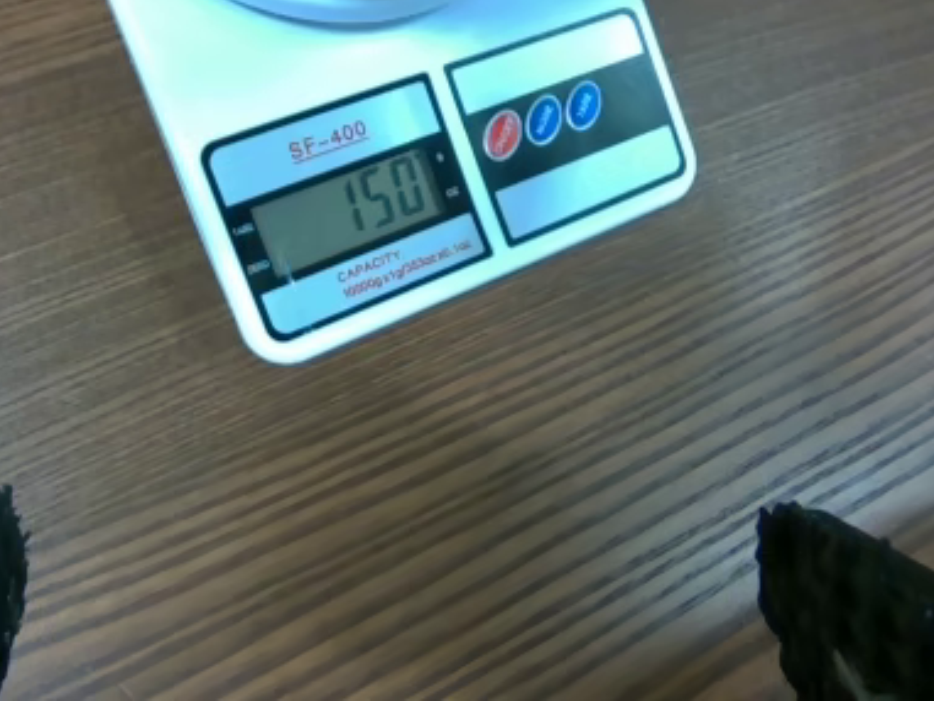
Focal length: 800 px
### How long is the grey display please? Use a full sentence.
The actual length of the grey display is close to 0.050 meters.

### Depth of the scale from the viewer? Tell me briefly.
The camera depth at the scale is 0.224 meters.

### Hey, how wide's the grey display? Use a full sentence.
The width across the grey display works out to 0.019 meters.

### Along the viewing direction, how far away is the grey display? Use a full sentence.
The camera is separated from the grey display by 0.219 meters.

